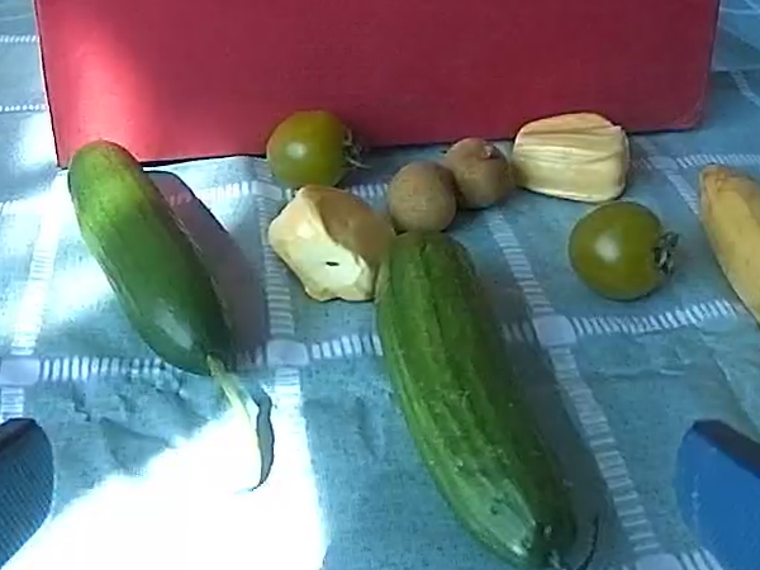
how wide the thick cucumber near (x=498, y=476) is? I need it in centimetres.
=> 3.2 cm
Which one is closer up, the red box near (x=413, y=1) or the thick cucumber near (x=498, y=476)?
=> the thick cucumber
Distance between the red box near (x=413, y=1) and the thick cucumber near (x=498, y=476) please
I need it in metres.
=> 0.222 m
